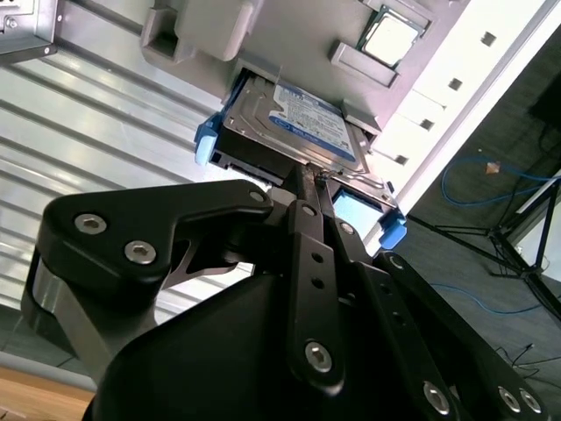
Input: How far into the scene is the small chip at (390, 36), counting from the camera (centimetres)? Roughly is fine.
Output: I'd say 26 cm.
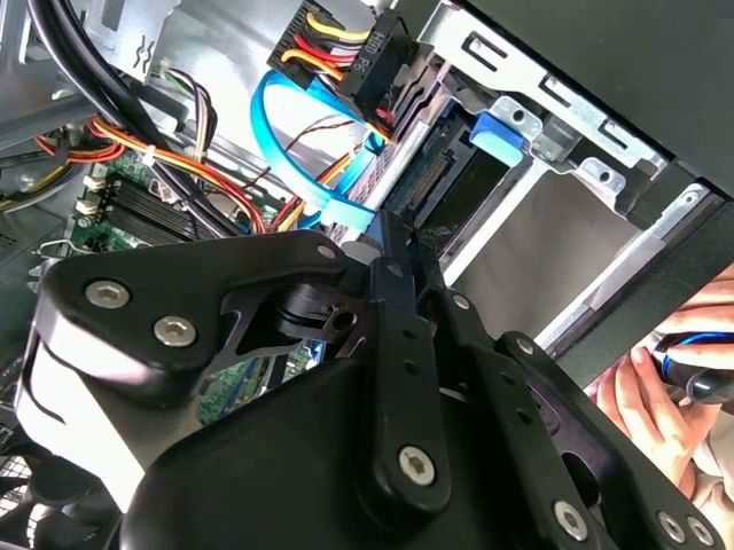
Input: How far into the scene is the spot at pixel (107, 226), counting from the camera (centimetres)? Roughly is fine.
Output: I'd say 32 cm.
